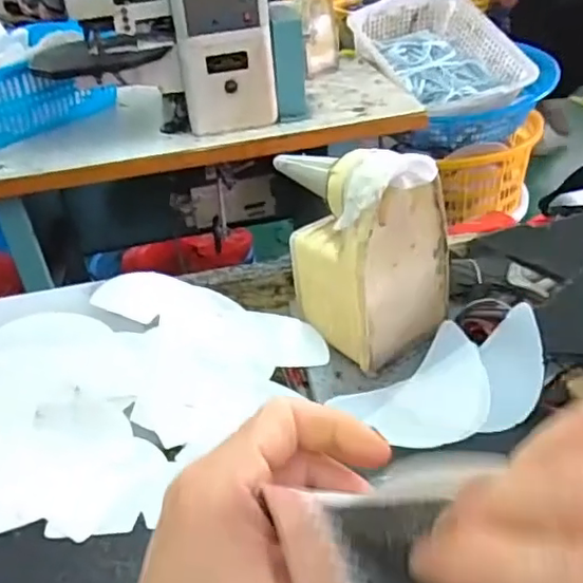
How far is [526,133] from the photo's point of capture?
1.80 m

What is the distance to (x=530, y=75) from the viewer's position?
172.3 cm

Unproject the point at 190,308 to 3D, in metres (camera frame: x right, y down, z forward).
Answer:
(-0.109, 0.019, 0.664)

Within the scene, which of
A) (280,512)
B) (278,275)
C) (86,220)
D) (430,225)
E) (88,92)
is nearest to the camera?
(280,512)

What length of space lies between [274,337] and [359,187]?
0.19 m

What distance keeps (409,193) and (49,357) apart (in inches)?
15.30

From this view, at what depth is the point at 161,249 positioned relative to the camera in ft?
6.48

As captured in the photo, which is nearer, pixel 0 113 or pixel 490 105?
pixel 0 113

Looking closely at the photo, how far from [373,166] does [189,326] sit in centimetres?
25.5

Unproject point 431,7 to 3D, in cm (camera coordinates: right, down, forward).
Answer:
(43.7, -88.9, 195.3)

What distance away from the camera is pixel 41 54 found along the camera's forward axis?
4.285ft

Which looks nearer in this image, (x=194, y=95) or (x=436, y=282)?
(x=436, y=282)

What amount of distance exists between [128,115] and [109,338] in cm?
108.2

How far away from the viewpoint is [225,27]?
1.28m

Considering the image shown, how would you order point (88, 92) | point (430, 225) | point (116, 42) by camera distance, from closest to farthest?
point (430, 225)
point (116, 42)
point (88, 92)

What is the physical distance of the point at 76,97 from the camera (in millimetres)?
1539

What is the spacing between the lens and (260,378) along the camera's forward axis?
0.62 metres

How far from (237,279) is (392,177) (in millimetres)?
258

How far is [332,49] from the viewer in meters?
1.66

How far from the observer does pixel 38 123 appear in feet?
4.83

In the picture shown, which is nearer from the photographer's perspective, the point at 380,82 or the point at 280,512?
the point at 280,512

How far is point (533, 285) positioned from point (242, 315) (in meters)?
0.30

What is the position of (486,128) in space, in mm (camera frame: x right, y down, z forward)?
(525, -442, 1697)
